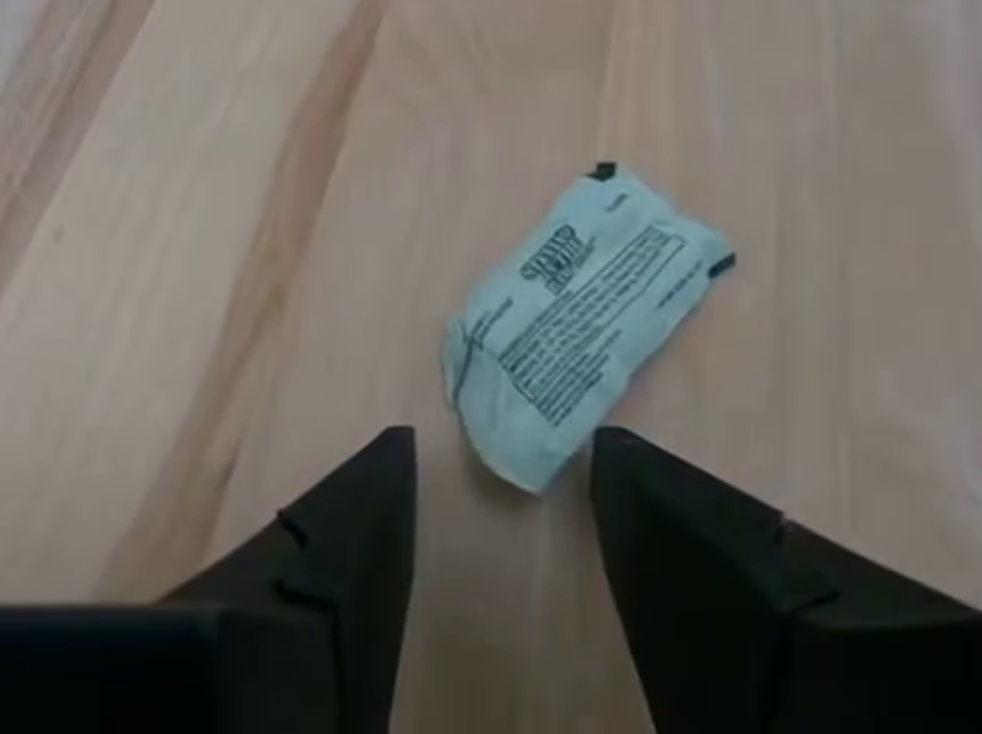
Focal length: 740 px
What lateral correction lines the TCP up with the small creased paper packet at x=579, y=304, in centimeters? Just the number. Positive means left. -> -1.3
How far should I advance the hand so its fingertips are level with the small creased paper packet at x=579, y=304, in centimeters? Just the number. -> 1.6
